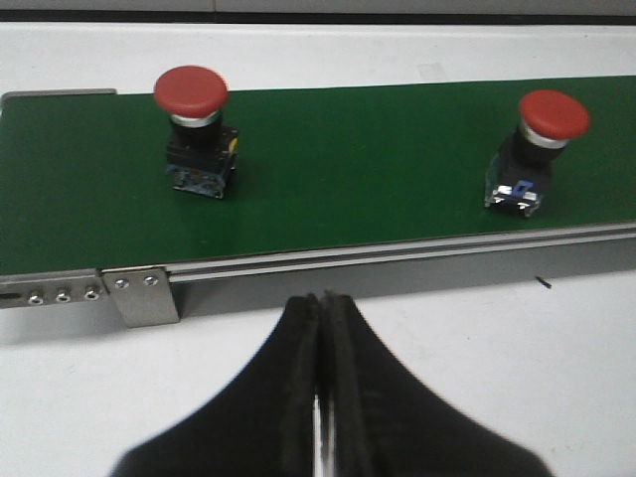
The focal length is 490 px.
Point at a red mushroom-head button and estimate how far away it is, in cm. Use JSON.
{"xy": [553, 113], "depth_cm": 27.0}
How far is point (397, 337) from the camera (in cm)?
33.7
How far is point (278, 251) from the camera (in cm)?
28.7
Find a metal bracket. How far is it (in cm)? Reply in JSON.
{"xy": [140, 292], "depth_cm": 29.0}
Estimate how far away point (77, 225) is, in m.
0.286
